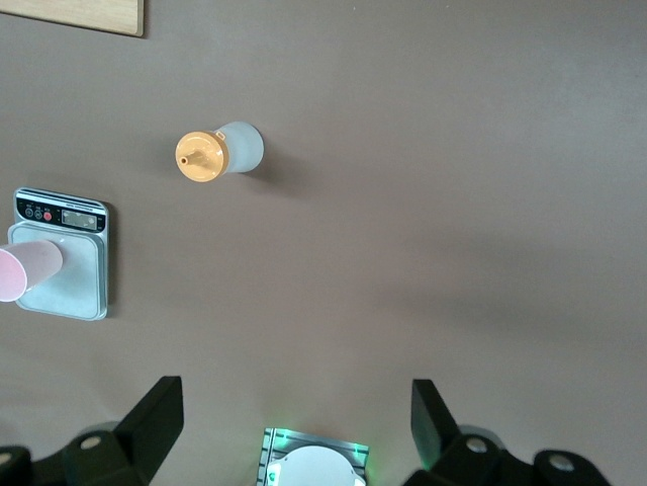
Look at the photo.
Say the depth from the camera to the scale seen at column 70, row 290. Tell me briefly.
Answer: Maybe 616 millimetres.
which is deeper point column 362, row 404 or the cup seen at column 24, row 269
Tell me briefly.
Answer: Point column 362, row 404 sits farther back.
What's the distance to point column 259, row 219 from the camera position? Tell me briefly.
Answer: Close to 598 millimetres.
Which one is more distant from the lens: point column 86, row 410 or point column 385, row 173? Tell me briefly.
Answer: Point column 86, row 410 is the more distant one.
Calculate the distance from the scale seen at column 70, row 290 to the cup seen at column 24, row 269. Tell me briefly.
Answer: roughly 108 millimetres
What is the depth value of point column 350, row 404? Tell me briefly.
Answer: That's 692 millimetres.
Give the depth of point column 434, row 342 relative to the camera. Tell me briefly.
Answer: About 643 millimetres from the camera.
